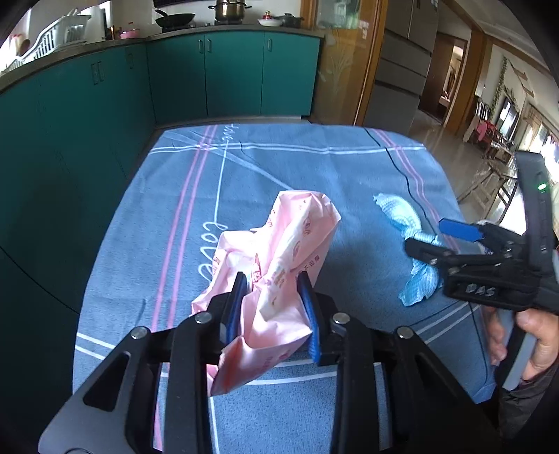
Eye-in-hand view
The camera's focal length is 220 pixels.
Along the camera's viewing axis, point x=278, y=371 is 13.1 centimeters out.
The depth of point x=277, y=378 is 12.7 centimeters.
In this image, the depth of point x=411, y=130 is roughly 201.5 centimeters.
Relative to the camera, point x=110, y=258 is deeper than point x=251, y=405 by 6.7 centimeters.
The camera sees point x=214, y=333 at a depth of 7.3 centimeters.
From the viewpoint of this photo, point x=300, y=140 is 36.0 centimeters away.
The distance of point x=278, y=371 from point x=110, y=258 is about 19.5 centimeters.
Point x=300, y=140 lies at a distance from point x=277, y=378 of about 35.4 centimeters.
